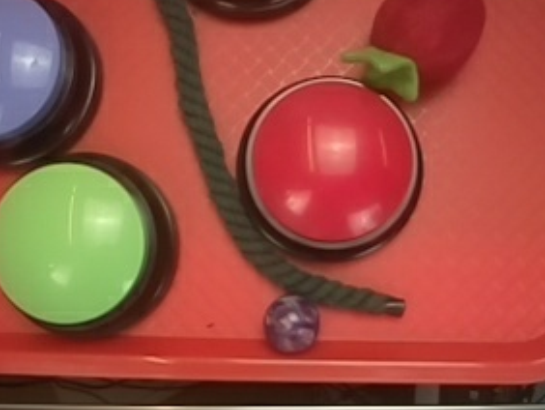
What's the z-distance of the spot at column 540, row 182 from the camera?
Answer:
12.1 inches
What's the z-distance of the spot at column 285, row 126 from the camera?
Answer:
11.2 inches
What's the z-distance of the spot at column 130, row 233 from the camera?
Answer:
11.2 inches
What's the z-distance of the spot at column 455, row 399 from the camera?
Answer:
11.4 inches
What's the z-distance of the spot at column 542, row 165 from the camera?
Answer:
12.2 inches
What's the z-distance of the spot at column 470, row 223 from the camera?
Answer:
12.1 inches
